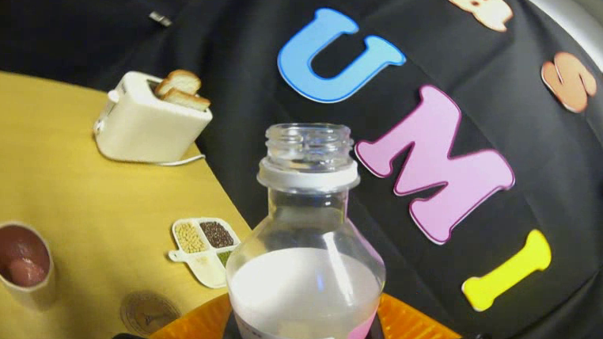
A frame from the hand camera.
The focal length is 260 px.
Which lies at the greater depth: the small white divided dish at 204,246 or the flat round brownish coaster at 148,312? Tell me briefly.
The small white divided dish is further away.
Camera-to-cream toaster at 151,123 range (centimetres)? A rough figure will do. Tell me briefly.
It's about 41 cm away.
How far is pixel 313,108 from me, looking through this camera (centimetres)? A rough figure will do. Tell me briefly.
About 67 cm.
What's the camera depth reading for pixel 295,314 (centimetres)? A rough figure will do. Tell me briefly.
8 cm from the camera.
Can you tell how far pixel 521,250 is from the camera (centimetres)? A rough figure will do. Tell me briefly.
It's roughly 47 cm from the lens.
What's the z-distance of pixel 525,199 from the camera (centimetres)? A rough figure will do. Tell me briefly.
Estimated at 49 cm.
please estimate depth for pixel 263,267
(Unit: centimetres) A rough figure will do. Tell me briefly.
About 9 cm from the camera.
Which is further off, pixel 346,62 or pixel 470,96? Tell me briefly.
Pixel 346,62 is further.
